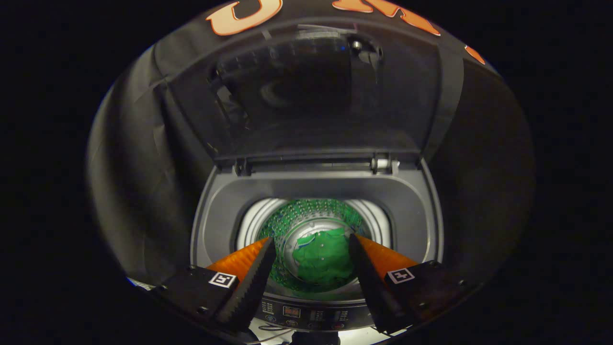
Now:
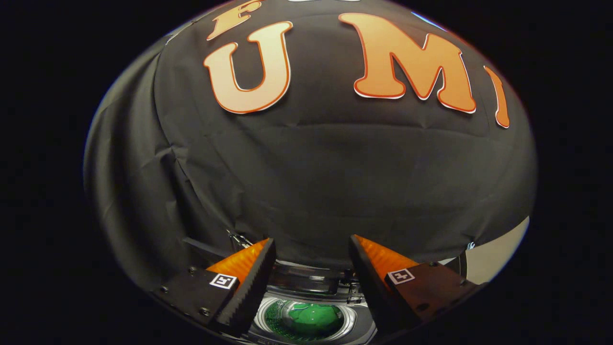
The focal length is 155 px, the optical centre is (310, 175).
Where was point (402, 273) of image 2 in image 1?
on the gripper
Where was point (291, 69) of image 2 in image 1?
out of view
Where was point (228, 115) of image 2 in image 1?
[223, 36]
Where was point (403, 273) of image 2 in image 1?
on the gripper
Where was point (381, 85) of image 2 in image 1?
out of view
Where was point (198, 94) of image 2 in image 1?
out of view
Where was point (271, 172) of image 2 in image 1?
hidden
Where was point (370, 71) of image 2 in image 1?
out of view
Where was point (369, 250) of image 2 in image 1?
on the gripper
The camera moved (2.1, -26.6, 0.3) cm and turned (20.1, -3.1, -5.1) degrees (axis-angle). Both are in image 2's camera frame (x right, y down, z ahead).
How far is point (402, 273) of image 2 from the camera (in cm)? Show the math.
Match in image 1: it moves with the camera, so can't triangulate
Depth ≈ 6.1 cm
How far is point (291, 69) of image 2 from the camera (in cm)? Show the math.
Match in image 1: out of view, so can't triangulate
Depth ≈ 29.6 cm
